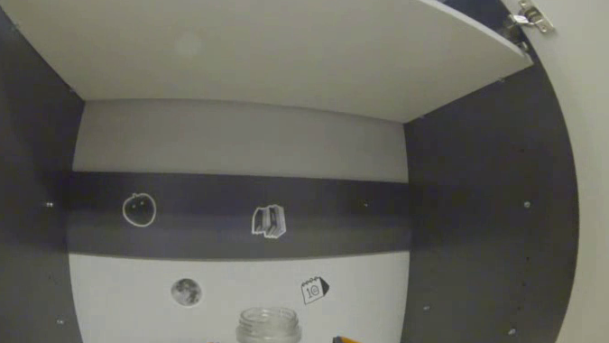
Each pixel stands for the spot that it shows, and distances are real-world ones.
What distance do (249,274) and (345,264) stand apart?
146mm

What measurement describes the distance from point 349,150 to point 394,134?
0.335ft

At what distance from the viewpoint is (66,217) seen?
28.4cm

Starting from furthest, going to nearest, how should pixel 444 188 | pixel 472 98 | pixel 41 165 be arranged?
pixel 444 188 > pixel 472 98 > pixel 41 165

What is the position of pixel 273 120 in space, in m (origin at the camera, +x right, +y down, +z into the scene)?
(-0.044, -0.086, 0.420)

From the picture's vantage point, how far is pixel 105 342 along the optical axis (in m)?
0.270

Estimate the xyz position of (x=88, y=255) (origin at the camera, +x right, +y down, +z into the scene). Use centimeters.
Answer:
(-29.0, 12.4, 29.4)

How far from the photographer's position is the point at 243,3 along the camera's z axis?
20.0cm

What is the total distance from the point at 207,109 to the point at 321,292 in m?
0.347

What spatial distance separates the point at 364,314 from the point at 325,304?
78mm

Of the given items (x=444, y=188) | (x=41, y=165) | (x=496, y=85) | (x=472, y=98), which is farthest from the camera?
(x=444, y=188)

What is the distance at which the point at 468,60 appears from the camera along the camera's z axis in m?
0.273

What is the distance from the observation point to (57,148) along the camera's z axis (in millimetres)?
258

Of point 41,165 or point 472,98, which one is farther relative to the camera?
point 472,98

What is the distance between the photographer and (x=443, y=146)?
401 mm

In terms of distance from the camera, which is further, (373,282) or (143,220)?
(373,282)

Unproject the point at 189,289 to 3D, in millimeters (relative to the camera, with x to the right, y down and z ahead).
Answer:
(-154, 178, 334)

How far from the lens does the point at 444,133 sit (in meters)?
0.400

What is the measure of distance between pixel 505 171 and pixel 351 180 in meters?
0.231

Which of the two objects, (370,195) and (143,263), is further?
(370,195)

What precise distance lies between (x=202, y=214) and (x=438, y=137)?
0.369 metres

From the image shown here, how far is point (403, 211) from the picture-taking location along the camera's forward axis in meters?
0.464

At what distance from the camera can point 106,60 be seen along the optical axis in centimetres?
24.4
